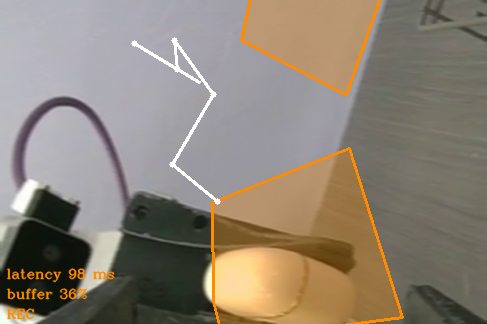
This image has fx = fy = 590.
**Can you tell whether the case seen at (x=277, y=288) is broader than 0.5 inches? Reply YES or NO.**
YES

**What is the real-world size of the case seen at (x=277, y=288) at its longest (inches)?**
2.1 inches, roughly.

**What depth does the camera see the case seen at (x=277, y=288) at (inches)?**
Its depth is about 7.4 inches.

